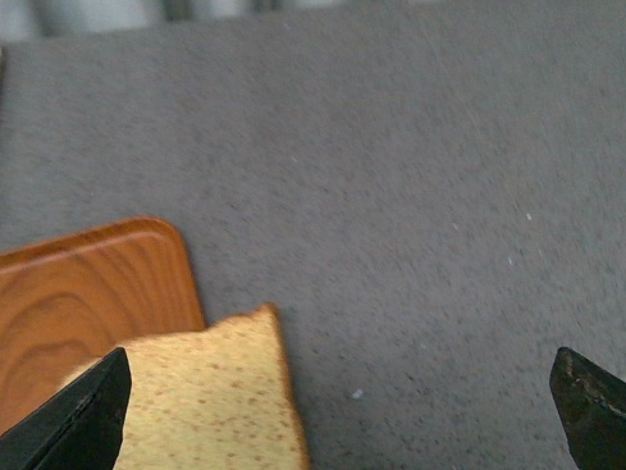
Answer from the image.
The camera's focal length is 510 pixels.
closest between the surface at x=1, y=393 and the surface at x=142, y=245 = The surface at x=1, y=393.
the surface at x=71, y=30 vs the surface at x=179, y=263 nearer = The surface at x=179, y=263.
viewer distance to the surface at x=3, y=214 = 0.37 meters.
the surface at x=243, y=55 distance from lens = 0.48 meters.
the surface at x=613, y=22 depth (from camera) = 0.51 meters.
